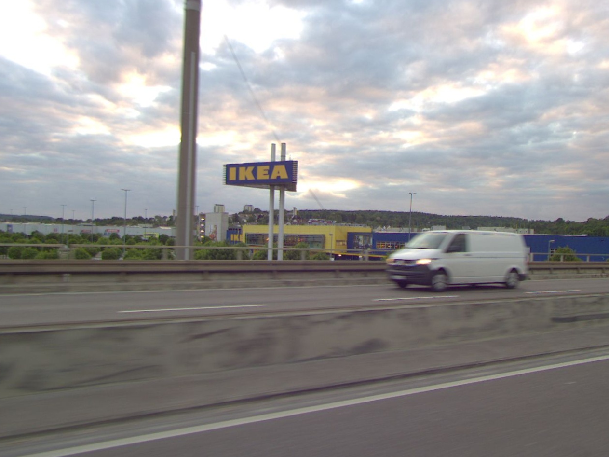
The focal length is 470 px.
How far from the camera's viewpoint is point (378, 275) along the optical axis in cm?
1788

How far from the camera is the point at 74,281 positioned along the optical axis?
13038 millimetres

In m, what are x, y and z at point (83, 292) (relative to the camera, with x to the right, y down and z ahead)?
(-5.61, 1.57, 12.23)

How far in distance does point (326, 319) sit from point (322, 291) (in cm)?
764

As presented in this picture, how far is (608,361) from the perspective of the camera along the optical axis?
21.0 feet

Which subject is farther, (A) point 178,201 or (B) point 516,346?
(A) point 178,201

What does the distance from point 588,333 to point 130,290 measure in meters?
10.7

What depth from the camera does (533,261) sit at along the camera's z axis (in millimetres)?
16365

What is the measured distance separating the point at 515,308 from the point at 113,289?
10074 millimetres

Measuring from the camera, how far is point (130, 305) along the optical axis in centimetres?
999

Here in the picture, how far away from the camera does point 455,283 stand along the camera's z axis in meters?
14.7

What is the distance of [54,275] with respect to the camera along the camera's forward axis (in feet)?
42.1

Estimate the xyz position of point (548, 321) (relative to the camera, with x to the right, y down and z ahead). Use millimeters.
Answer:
(4193, 1533, 7934)

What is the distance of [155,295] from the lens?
39.2 feet

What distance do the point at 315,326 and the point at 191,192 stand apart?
14847 mm

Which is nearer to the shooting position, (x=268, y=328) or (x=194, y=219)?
(x=268, y=328)

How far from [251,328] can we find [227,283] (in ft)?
30.2

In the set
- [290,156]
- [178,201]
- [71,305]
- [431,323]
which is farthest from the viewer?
[290,156]

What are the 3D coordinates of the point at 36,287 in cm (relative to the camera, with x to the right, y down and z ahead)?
(-668, 142, 1204)

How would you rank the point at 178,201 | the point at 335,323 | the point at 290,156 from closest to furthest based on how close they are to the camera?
the point at 335,323, the point at 178,201, the point at 290,156

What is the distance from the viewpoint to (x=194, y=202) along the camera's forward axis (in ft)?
64.6

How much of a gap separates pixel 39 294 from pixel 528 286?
15.0m

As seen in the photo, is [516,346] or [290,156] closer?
[516,346]
